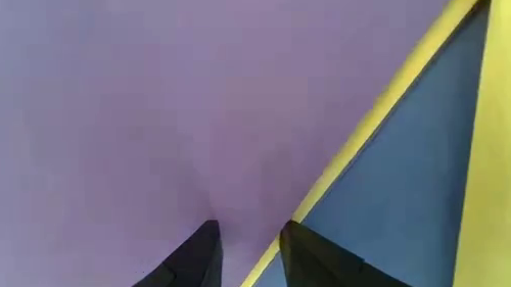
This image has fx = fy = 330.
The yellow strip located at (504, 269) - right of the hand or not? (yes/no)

yes

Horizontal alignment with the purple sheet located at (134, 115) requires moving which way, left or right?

left

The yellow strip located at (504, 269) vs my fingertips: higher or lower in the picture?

lower

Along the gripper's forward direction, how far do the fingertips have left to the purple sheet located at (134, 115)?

31 millimeters

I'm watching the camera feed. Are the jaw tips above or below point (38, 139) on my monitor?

below

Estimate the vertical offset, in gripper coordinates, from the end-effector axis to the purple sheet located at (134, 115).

34 millimeters up

